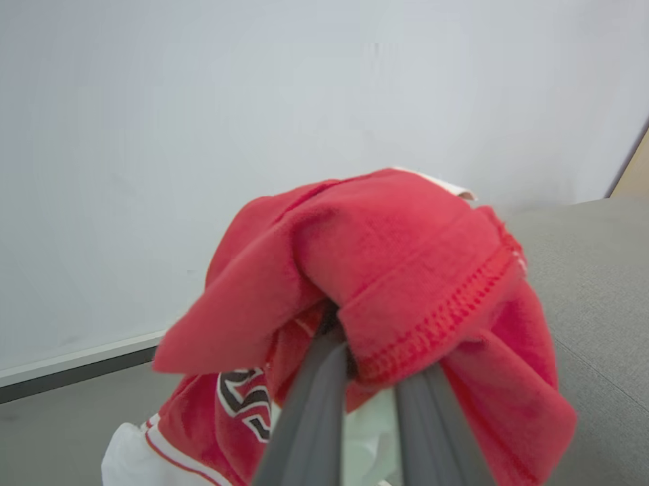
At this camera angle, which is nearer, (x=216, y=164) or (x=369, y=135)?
(x=216, y=164)

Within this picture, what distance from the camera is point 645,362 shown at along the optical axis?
1.107 feet

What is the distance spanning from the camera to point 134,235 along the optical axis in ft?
1.818

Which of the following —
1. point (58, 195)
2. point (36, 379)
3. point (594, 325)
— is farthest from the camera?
point (36, 379)

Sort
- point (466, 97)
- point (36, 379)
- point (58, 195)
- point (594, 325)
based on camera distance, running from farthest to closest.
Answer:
point (466, 97) > point (36, 379) > point (58, 195) > point (594, 325)

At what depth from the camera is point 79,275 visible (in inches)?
21.42

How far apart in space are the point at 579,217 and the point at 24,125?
92.4 cm

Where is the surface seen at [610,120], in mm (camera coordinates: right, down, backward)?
(1027, -448, -1069)

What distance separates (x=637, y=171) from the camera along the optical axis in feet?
3.962

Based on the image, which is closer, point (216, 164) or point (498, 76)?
point (216, 164)

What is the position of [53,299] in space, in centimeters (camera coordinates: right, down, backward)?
(-42.2, 8.9, -54.3)

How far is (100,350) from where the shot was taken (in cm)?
61.5

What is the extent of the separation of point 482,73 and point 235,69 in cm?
53.6

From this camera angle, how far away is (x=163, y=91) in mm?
478

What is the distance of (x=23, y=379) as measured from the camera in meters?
0.568

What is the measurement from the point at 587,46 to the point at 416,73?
0.603 m

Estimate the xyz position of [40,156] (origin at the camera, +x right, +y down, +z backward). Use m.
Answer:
(-0.362, -0.110, -0.451)

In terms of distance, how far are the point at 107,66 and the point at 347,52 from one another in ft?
1.137

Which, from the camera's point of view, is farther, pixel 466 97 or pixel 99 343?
pixel 466 97

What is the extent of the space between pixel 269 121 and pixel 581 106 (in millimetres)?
998

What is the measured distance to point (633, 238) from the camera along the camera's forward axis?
555mm

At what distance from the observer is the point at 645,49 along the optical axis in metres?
0.954

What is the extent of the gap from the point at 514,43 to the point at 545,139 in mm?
369
